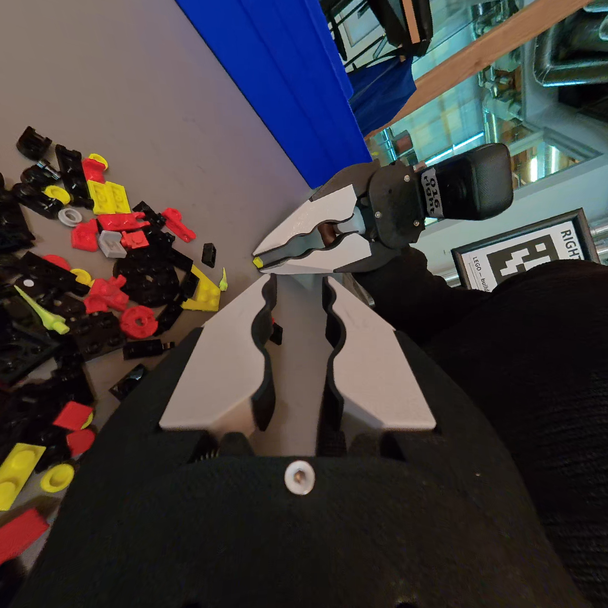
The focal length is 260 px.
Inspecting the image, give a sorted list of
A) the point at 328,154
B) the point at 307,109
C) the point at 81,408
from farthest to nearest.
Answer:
the point at 328,154, the point at 307,109, the point at 81,408

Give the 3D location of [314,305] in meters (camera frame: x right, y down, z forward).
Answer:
(0.012, 0.002, 0.299)

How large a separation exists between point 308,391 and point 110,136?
22.6 cm

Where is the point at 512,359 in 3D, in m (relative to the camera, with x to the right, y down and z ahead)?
(0.188, 0.050, 0.230)

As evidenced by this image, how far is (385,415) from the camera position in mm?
66

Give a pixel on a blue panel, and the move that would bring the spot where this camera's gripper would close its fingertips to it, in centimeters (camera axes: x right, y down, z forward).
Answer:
(280, 82), offset (-2.7, -23.7, 13.7)

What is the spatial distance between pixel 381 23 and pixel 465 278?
7.066 feet

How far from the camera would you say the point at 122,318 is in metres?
0.115

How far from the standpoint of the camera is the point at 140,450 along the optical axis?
0.058 metres

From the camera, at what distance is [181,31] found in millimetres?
231

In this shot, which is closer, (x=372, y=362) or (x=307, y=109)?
(x=372, y=362)

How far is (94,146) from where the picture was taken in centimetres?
13.2

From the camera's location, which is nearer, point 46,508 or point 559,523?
point 46,508

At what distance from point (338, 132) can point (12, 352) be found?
37.5 centimetres

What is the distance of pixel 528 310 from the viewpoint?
10.17 inches

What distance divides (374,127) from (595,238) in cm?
238.2

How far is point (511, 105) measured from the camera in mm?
4307

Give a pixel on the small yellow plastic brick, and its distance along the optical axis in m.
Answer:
[257,262], 0.218 m

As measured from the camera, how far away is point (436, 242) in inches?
112.72
